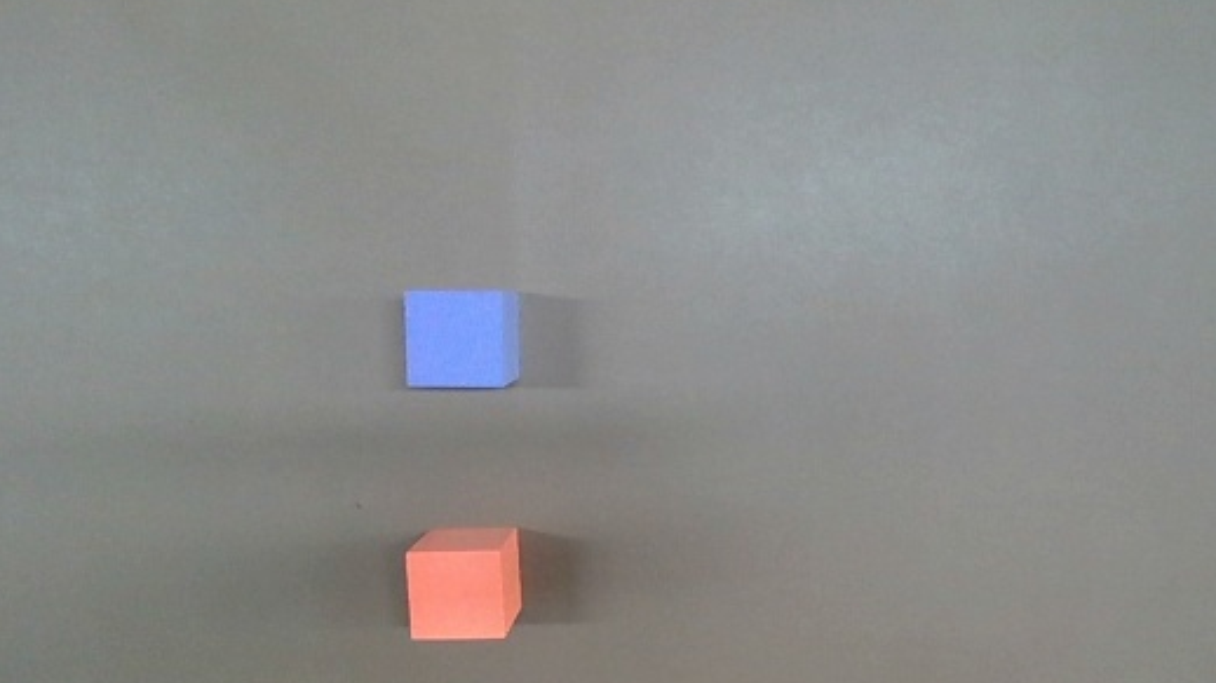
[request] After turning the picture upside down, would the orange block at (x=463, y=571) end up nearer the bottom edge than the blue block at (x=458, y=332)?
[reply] no
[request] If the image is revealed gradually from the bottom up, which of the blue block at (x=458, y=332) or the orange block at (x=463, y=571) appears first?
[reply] the orange block
